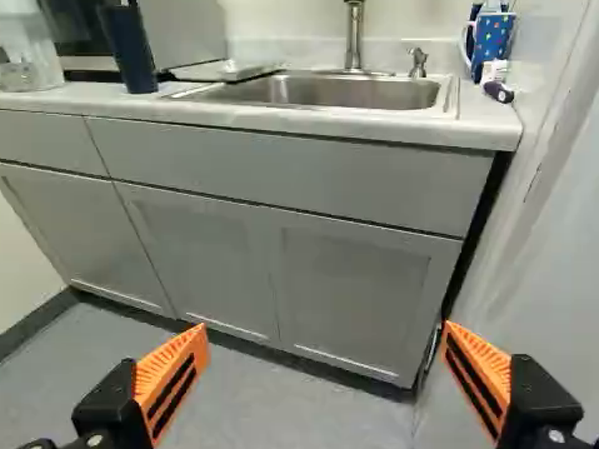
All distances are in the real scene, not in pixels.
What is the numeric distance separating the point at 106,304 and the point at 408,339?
130.5 cm

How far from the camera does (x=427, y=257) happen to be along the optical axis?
1.975 feet

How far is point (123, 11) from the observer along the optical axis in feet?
2.339

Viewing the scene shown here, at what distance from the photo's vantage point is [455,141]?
48.3cm

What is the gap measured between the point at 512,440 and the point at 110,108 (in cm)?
88.5

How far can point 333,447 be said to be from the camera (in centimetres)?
76.0

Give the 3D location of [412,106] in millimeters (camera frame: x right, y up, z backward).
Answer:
(326, 334, -889)

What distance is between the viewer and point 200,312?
1078mm

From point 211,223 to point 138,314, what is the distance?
77.0cm

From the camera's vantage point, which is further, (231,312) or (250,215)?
(231,312)

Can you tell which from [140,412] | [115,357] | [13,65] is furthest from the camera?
[115,357]

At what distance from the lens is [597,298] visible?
34.9 centimetres

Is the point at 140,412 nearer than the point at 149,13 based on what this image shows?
Yes

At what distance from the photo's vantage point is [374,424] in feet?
2.631

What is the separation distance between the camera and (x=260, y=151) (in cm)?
63.7

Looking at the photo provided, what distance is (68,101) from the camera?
0.784 m

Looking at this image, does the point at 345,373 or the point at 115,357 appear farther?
the point at 115,357

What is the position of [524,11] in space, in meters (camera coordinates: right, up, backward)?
(0.480, 0.452, -0.652)

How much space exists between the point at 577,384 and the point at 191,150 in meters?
0.863

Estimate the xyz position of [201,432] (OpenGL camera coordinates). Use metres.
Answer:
(-0.294, -0.622, -0.835)

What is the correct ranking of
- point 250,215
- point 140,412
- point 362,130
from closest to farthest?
1. point 140,412
2. point 362,130
3. point 250,215

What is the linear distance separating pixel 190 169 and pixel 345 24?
2.366 feet

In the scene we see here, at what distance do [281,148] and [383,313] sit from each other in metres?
0.465
